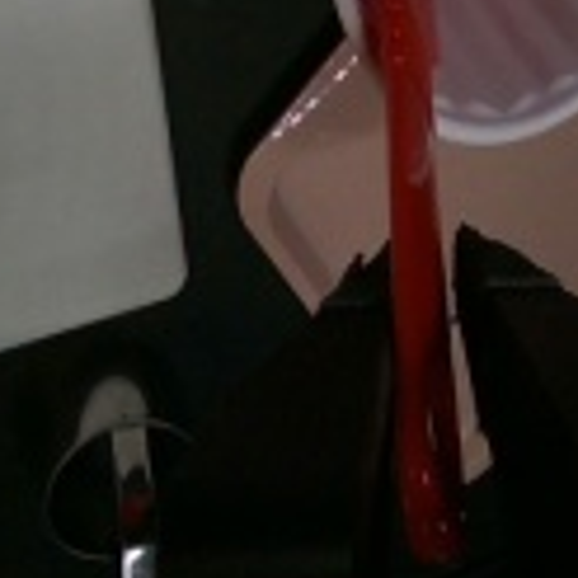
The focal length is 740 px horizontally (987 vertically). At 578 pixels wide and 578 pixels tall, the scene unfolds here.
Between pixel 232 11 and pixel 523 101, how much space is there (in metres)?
0.12

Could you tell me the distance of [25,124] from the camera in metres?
0.25

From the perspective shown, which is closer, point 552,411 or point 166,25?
point 552,411

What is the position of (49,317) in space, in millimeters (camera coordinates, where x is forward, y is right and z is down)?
(288, -87, 7)

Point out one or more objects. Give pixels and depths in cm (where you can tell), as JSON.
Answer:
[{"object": "pink tray", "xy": [561, 204], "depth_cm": 35.2}, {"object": "red knife", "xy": [397, 105]}]

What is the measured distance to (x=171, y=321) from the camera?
30.8cm

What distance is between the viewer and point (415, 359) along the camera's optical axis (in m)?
0.10

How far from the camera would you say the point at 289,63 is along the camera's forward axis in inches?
10.51

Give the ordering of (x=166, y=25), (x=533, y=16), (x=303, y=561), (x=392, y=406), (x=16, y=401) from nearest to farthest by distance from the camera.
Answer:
(x=303, y=561) → (x=392, y=406) → (x=533, y=16) → (x=166, y=25) → (x=16, y=401)

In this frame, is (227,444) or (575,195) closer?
(227,444)

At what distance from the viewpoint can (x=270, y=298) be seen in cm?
31.8

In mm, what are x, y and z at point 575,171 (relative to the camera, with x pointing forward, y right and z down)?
(343, 140, -42)

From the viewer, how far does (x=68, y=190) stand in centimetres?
26.5

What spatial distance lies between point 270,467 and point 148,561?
0.21 metres

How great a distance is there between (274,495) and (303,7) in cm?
20.4

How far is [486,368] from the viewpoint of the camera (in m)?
0.12

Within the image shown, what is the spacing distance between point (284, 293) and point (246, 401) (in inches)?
9.04

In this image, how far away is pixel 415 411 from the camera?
10.2 cm
